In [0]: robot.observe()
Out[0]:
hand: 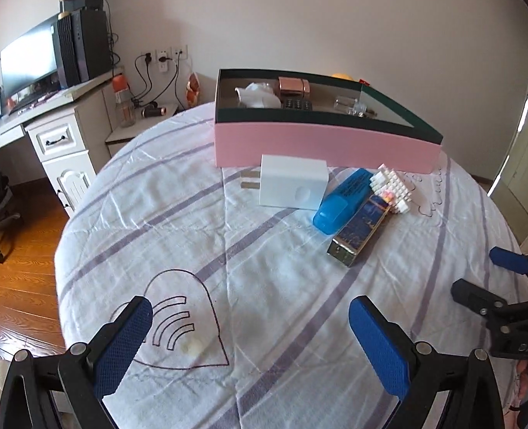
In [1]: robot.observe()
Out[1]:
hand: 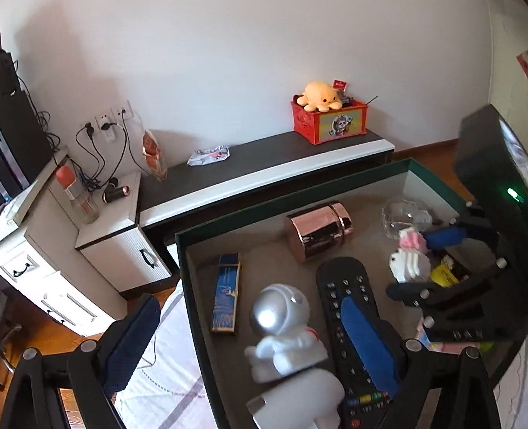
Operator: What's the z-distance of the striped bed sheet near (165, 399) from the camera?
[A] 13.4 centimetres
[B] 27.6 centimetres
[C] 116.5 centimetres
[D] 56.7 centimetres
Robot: [A] 13.4 centimetres
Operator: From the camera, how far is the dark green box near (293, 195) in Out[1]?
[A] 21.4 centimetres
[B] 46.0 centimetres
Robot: [A] 21.4 centimetres
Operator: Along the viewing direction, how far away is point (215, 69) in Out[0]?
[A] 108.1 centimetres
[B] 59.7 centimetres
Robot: [A] 108.1 centimetres
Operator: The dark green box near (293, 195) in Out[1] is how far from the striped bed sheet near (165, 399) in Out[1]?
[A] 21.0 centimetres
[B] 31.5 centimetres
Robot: [A] 21.0 centimetres
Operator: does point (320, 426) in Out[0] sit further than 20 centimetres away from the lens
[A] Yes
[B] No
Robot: [B] No
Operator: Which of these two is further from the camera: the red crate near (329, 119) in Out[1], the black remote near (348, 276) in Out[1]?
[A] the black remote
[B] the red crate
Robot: [B] the red crate
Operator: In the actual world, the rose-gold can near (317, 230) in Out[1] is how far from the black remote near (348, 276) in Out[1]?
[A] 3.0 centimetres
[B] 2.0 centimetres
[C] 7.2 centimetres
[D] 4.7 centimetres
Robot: [D] 4.7 centimetres
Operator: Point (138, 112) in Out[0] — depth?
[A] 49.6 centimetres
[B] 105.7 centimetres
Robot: [B] 105.7 centimetres
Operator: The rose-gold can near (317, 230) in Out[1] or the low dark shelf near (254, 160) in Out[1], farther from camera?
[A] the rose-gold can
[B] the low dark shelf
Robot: [B] the low dark shelf
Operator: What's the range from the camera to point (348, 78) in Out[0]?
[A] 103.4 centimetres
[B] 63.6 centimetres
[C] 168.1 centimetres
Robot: [A] 103.4 centimetres
